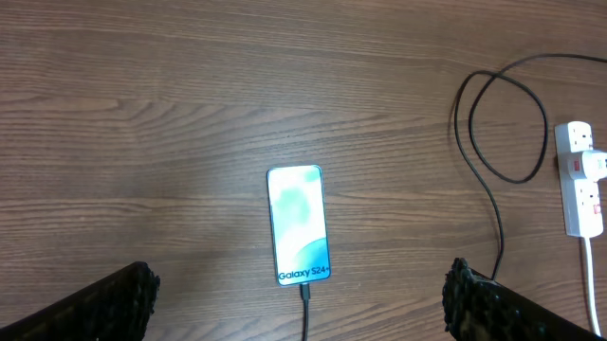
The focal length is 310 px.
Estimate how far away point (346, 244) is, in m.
0.446
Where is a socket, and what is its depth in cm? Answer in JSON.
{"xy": [582, 214], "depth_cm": 53.8}
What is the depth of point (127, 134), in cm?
38.2
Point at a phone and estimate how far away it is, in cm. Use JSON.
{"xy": [302, 260], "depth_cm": 41.8}
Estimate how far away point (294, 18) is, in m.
0.453
